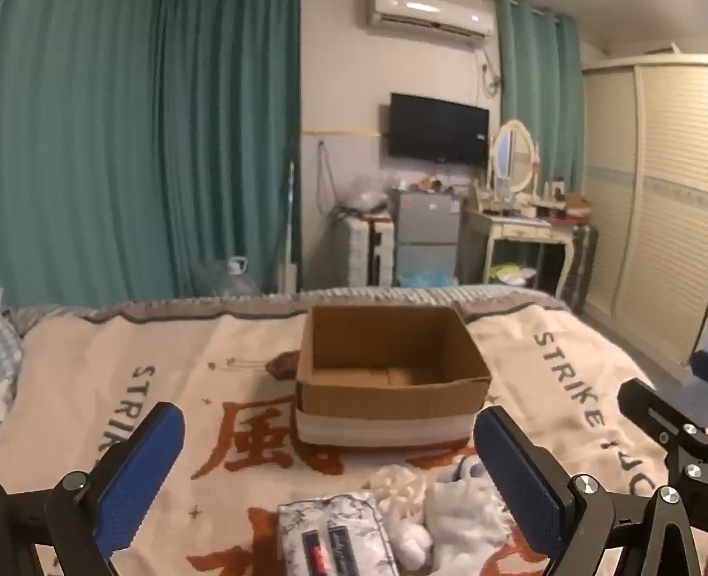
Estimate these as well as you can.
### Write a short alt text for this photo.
A robot gripper reaches over a bed holding an empty box, a patterned packet and some white soft items in a bedroom with green curtains.

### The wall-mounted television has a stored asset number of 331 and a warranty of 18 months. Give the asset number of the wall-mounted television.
The television's asset number is 331.

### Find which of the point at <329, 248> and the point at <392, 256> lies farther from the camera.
Looks like the point at <329, 248>.

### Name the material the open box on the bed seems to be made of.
Brown cardboard

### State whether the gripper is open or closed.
Wide open

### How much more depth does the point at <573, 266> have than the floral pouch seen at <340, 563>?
by 201 centimetres

